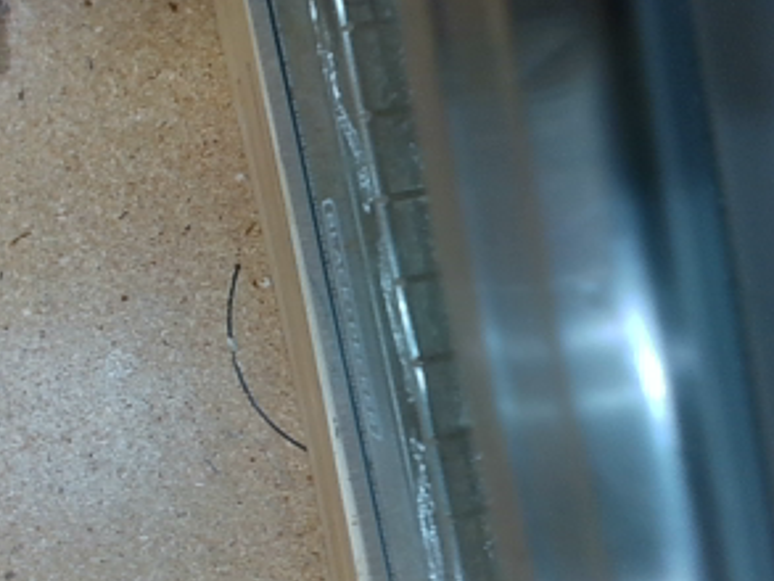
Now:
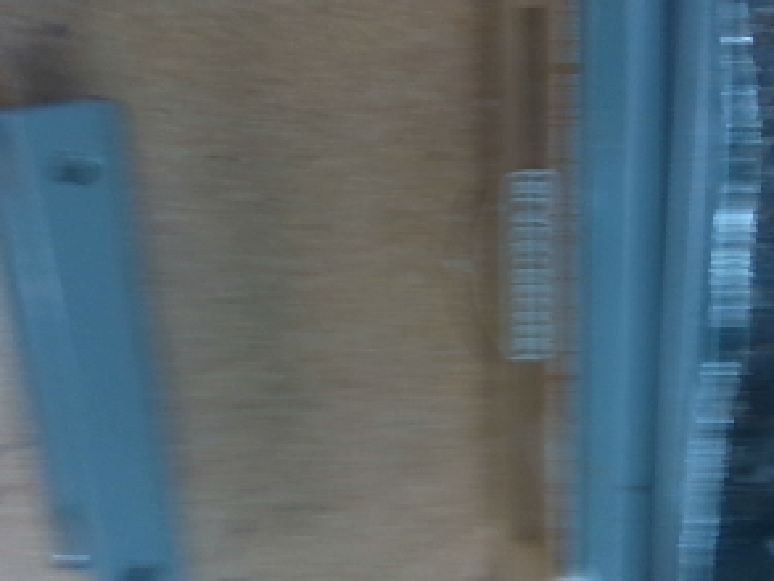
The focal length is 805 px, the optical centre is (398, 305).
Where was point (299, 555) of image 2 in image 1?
out of view
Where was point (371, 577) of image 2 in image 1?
out of view
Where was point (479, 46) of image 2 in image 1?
[234, 111]
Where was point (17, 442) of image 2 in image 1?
out of view
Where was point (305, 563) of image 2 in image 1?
out of view
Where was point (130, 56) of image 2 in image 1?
out of view
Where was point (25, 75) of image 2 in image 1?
out of view
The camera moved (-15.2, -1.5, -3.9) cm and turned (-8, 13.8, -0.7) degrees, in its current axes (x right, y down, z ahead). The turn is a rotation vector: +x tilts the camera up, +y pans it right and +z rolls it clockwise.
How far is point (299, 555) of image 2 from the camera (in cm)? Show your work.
Match in image 1: out of view, so can't triangulate
Depth by eye ≈ 30.7 cm
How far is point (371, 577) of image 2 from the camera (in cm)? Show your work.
Match in image 1: out of view, so can't triangulate
Depth by eye ≈ 32.7 cm
